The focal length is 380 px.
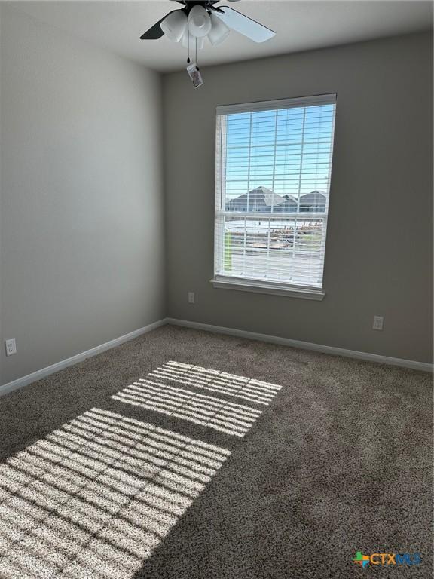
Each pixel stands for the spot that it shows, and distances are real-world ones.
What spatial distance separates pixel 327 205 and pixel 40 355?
2.66m

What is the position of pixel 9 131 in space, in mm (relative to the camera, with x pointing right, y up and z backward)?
(-1377, 1047, -2506)

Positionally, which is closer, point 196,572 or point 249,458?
point 196,572

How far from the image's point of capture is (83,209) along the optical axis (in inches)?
123

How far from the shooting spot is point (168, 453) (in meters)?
2.06

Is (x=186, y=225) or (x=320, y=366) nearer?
(x=320, y=366)

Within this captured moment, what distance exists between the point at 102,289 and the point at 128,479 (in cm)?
192

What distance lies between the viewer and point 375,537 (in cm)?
157

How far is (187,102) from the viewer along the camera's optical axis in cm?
375

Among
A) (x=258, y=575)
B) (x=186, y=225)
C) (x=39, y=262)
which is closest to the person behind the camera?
(x=258, y=575)

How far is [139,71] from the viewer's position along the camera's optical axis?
3.52 metres

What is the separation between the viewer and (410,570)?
1.43 m

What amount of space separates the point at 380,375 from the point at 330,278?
91 centimetres

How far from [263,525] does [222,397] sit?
1.09m

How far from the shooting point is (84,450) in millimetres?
2068

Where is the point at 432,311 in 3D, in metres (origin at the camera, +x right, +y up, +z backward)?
(1.73, -0.18, -3.03)

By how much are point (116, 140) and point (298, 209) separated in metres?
1.75

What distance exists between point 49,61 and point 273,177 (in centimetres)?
197

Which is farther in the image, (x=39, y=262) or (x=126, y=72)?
(x=126, y=72)

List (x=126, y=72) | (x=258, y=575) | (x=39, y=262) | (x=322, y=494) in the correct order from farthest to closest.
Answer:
(x=126, y=72), (x=39, y=262), (x=322, y=494), (x=258, y=575)

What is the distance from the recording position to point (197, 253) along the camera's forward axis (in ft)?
13.1

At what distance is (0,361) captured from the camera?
2.63m

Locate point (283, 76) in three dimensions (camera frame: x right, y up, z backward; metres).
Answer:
(0.58, 1.84, -3.26)
